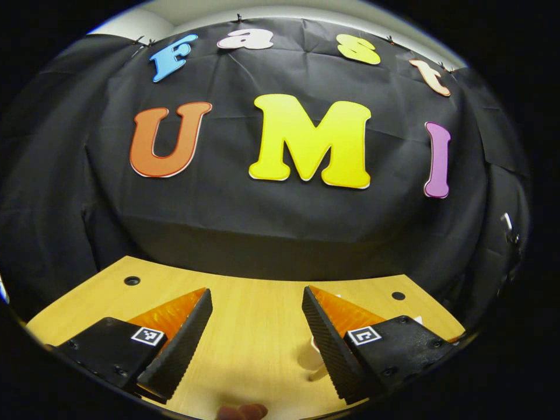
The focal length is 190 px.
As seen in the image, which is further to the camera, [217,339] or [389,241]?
[389,241]

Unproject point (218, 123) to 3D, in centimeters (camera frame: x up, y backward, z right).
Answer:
(29.4, -48.1, -17.7)

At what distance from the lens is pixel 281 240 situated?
1.774 ft

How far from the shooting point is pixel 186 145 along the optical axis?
47.8cm

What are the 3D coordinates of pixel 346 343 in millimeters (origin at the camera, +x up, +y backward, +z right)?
(-73, -65, 35)

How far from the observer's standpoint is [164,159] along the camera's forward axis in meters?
0.47

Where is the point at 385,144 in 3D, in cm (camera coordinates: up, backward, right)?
(23.4, -49.5, 34.1)

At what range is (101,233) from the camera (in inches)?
17.99

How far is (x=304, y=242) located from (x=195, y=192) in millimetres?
365

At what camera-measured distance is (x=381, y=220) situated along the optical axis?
54.3 cm

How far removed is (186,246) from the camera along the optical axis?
523mm

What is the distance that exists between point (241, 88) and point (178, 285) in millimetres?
724

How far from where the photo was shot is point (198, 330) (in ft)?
0.29

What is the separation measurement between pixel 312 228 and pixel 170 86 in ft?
2.47

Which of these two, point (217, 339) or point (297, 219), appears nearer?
point (217, 339)

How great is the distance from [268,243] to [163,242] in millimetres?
343

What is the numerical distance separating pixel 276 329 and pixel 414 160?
2.247ft

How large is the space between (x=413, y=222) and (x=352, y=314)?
647 millimetres

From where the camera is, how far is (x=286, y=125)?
486 millimetres

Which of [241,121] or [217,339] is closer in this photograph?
[217,339]

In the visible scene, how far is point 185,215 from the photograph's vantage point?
0.50 meters
